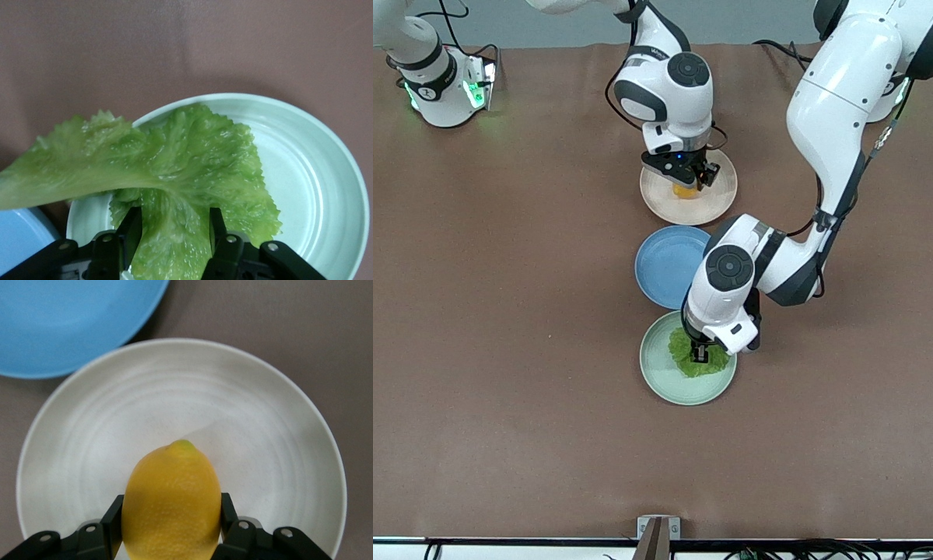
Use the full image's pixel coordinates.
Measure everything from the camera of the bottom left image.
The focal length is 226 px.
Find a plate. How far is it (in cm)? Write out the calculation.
Location: (274, 426)
Edge pixels: (28, 433), (340, 453)
Span in the image = sqrt((340 - 28)^2 + (453 - 433)^2) = 313 px
True span: about 19.5 cm
Depth = focal length * true span / span in the image = 226 * 19.5 / 313 = 14.1 cm
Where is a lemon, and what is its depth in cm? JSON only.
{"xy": [172, 501], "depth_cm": 11.7}
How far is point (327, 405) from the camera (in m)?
0.171
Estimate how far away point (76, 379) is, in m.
0.133
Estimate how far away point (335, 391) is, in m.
0.170
